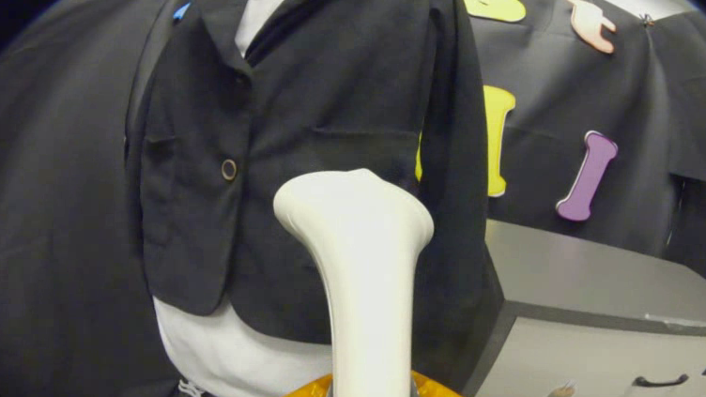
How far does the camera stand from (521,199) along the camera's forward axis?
2.280 ft

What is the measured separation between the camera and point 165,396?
0.821 meters

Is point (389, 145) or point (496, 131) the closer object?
point (389, 145)

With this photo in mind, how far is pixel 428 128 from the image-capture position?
0.306 m

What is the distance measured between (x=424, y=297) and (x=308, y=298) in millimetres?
126

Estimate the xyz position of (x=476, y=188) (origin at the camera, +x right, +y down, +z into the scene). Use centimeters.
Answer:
(12.0, -1.5, 28.1)

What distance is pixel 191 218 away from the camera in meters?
0.293

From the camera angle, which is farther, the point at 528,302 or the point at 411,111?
the point at 411,111

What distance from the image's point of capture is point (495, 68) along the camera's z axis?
0.643 m

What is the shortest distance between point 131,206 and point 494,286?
1.496 ft

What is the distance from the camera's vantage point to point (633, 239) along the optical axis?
0.621 m

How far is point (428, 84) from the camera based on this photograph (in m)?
0.287

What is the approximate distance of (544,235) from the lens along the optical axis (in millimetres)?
409

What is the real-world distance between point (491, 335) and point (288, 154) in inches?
10.28

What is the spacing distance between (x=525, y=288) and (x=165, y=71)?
1.615 feet

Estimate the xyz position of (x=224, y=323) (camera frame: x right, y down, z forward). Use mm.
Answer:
(-146, 149, 285)

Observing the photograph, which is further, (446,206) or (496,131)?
(496,131)

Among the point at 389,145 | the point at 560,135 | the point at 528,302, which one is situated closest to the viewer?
the point at 528,302

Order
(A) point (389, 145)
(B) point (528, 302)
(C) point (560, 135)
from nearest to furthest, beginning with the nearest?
(B) point (528, 302), (A) point (389, 145), (C) point (560, 135)

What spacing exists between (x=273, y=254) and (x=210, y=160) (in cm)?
13.3

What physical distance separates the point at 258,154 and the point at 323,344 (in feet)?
0.730

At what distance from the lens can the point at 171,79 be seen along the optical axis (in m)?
0.301

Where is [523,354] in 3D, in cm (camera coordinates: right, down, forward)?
(15.2, 15.2, 20.3)
